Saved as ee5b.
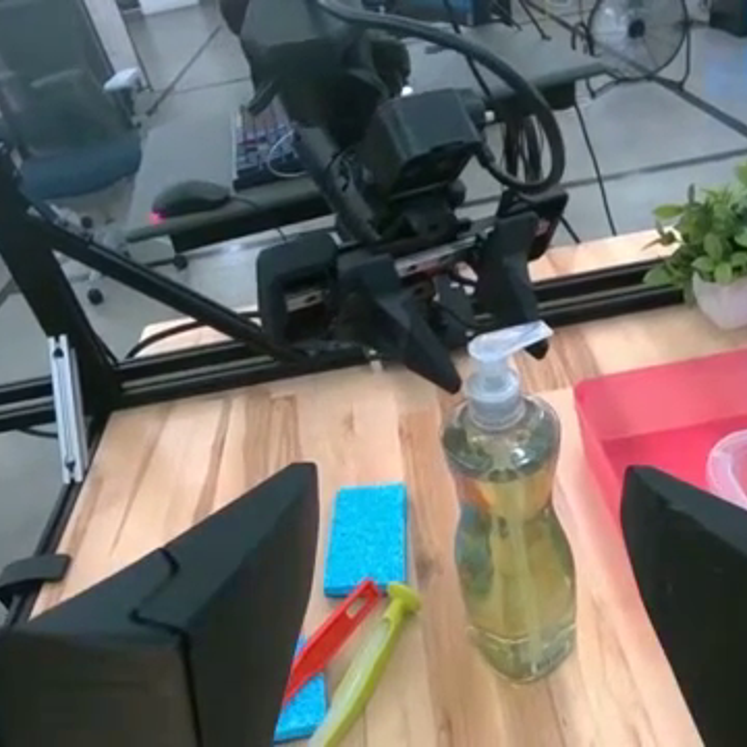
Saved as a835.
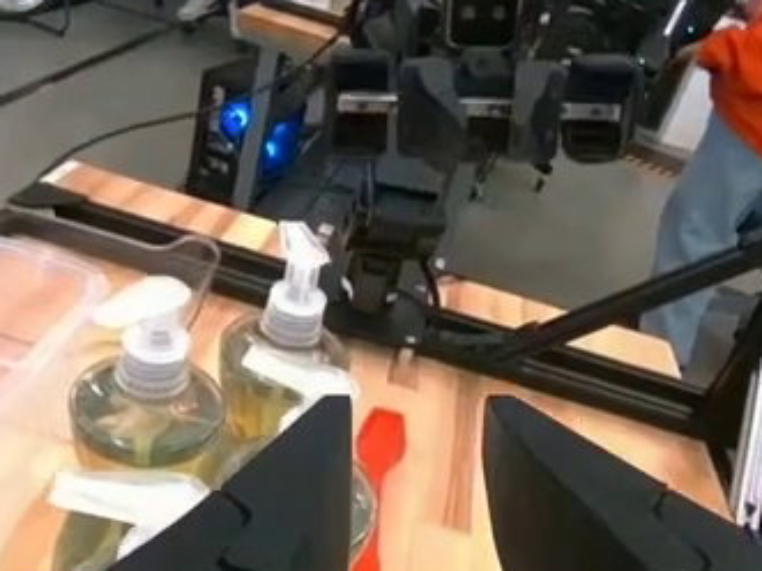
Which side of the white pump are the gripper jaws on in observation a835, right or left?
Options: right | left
right
